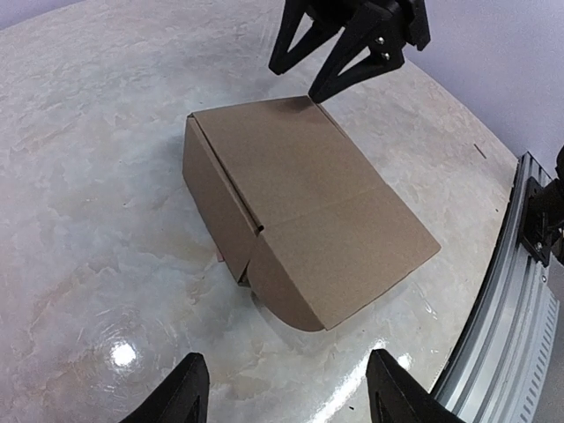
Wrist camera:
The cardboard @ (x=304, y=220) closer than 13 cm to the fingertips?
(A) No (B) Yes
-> (B)
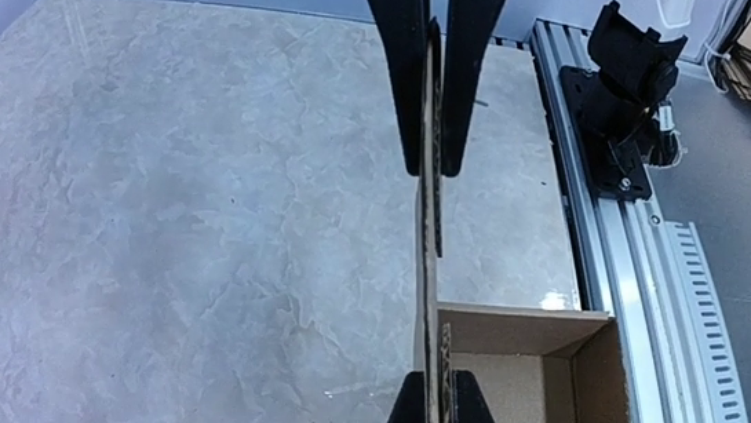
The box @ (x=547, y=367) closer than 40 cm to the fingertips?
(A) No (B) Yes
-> (B)
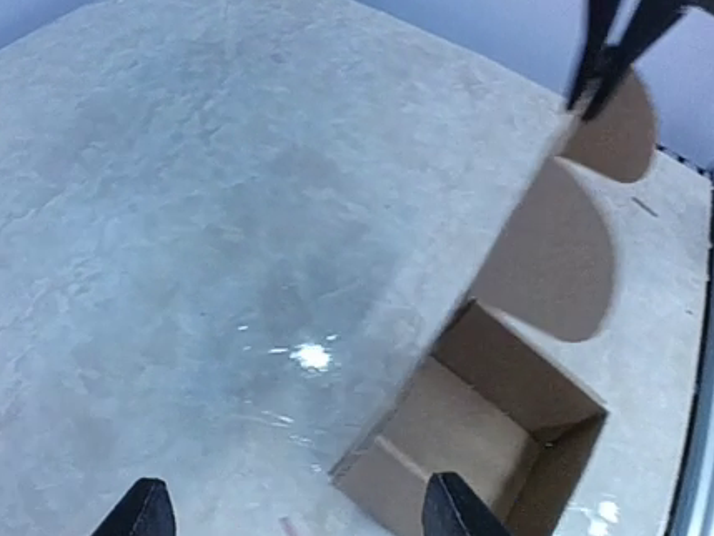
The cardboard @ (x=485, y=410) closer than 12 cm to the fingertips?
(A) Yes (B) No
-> (B)
